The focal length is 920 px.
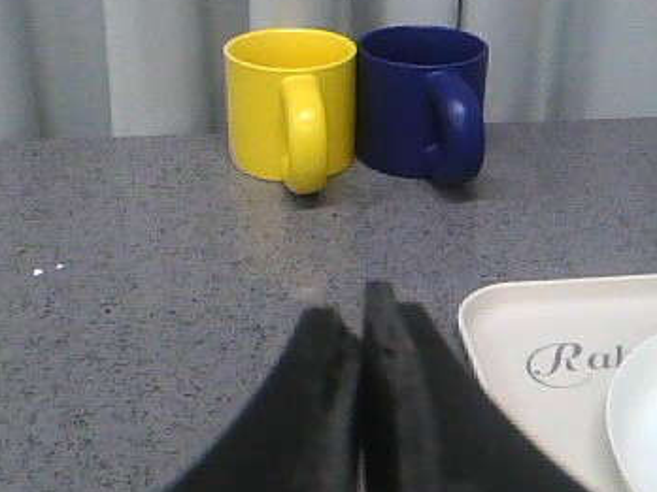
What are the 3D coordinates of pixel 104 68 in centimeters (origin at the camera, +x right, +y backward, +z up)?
(-16.5, -68.0, 13.1)

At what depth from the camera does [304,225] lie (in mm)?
564

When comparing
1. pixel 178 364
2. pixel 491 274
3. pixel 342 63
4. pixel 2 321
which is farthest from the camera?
pixel 342 63

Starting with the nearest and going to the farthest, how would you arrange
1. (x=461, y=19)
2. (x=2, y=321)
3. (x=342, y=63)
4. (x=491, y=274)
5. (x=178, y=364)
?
1. (x=178, y=364)
2. (x=2, y=321)
3. (x=491, y=274)
4. (x=342, y=63)
5. (x=461, y=19)

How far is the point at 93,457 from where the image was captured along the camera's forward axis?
39.8 cm

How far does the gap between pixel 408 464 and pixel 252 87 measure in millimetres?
514

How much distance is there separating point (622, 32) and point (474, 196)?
196mm

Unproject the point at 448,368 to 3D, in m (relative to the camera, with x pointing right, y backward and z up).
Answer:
(0.013, -0.100, -0.013)

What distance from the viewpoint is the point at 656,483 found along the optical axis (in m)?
0.377

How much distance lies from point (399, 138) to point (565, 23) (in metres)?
0.178

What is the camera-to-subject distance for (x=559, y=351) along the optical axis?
45.1 cm

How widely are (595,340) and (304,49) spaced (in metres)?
0.298

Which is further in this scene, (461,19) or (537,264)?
(461,19)

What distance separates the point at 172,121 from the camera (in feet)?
2.246

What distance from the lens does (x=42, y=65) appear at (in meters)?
0.681

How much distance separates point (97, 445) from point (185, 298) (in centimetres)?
11.1

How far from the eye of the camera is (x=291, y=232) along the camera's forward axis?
55.7cm

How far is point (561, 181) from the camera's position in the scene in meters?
0.610

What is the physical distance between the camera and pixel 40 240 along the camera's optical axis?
1.810 feet

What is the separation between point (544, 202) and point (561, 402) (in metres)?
0.195

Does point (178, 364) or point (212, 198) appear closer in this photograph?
point (178, 364)

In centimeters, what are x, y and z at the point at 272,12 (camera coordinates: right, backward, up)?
(-4.0, -64.6, 16.6)

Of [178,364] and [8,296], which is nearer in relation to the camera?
[178,364]
